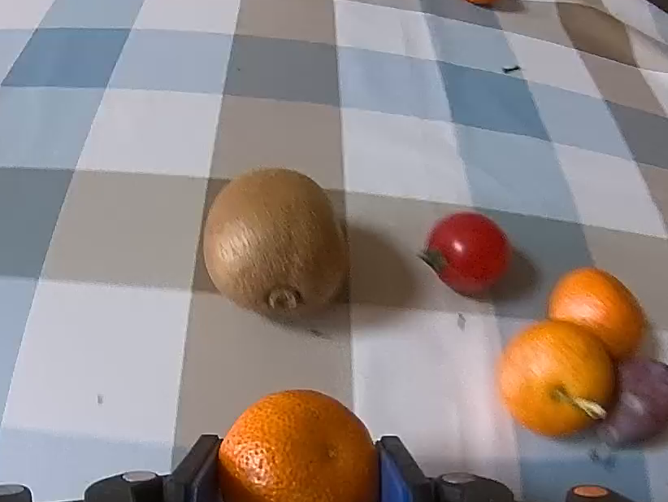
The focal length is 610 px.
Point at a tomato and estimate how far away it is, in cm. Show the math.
Location: (468, 250)
Endpoints: (439, 222), (497, 280)
Apparent size = √((497 − 439)² + (280 − 222)²) = 82 px
Actual size ≈ 3.4 cm
Depth = focal length × actual size / apparent size = 610 × 3.4 / 82 = 25.3 cm
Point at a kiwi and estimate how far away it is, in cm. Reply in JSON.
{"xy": [274, 238], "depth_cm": 20.0}
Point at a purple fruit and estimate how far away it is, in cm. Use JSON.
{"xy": [648, 389], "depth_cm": 20.5}
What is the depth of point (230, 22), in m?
0.35
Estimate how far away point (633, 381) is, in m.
0.21
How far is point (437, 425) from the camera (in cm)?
21.9
